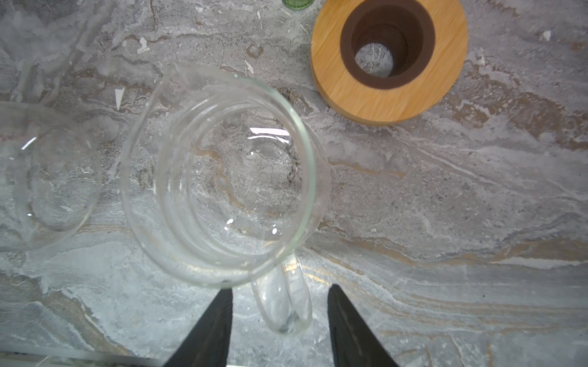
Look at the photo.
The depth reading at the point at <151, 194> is 18.5 centimetres.
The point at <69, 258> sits 19.4 centimetres from the camera.
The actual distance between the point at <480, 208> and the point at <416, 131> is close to 7.1 centimetres.
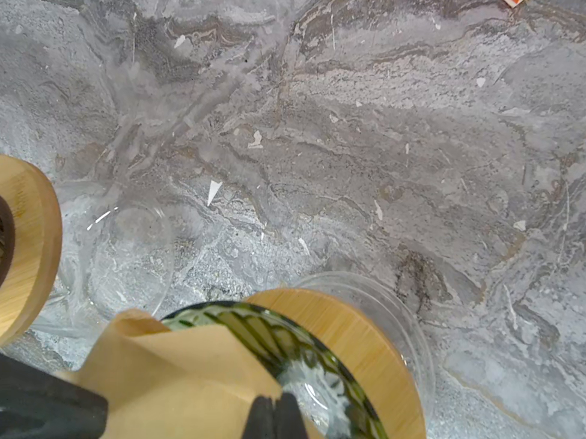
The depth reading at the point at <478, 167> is 25.1 centimetres.
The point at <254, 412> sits 8.8 centimetres from the camera.
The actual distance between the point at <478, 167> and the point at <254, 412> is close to 21.4 centimetres.
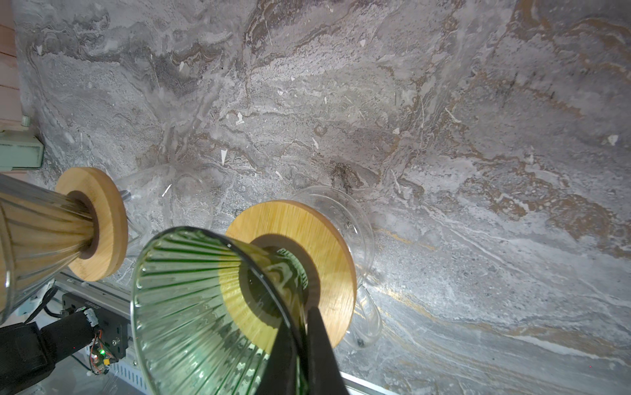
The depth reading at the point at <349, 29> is 21.5 centimetres.
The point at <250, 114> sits 26.5 centimetres from the camera.
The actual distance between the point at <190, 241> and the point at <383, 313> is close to 20.6 centimetres.
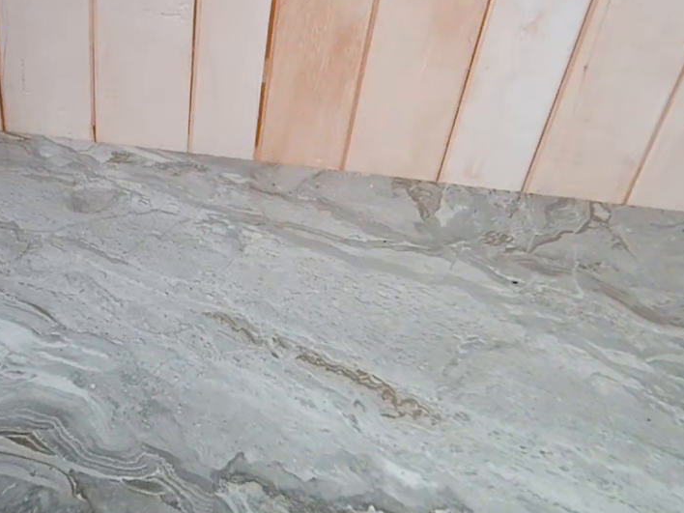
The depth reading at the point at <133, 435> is 25.9 centimetres.
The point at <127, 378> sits 28.3 centimetres from the camera.
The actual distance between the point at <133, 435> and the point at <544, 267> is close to 28.5 centimetres.
